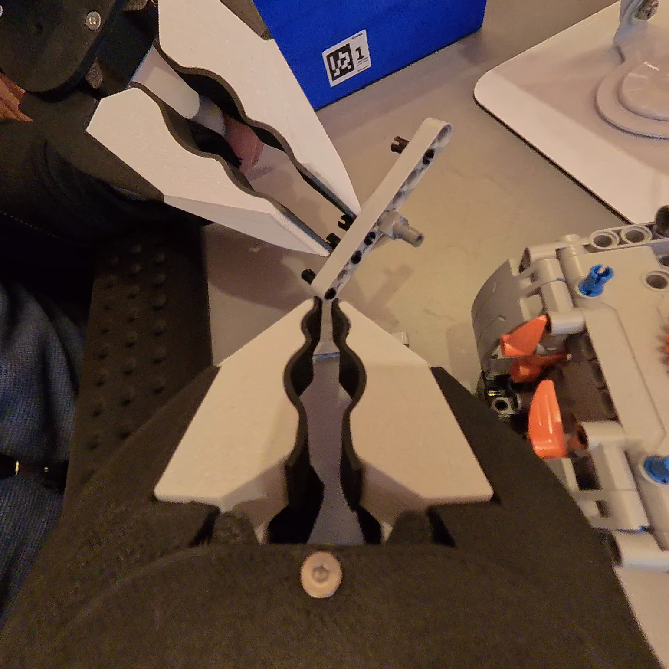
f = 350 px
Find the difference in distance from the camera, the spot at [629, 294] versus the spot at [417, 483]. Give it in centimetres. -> 3.2 centimetres
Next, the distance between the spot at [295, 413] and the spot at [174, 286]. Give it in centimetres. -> 21.8 centimetres
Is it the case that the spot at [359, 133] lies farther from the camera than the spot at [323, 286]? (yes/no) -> yes
